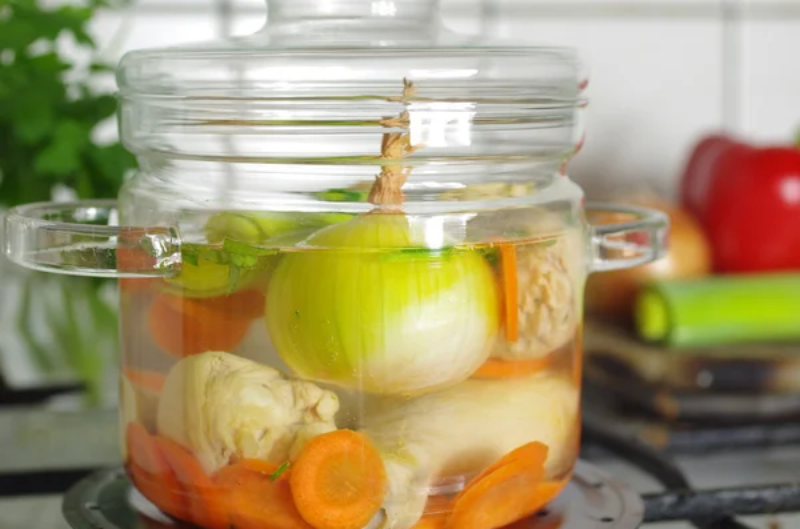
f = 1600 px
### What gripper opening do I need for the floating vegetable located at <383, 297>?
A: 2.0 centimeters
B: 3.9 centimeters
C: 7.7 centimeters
C: 7.7 centimeters

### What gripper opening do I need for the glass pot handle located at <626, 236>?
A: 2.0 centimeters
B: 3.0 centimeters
B: 3.0 centimeters

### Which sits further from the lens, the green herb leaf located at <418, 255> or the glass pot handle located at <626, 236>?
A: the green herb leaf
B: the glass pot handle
B: the glass pot handle

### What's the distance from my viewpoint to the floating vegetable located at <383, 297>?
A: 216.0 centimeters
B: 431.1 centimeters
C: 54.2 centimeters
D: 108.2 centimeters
C: 54.2 centimeters

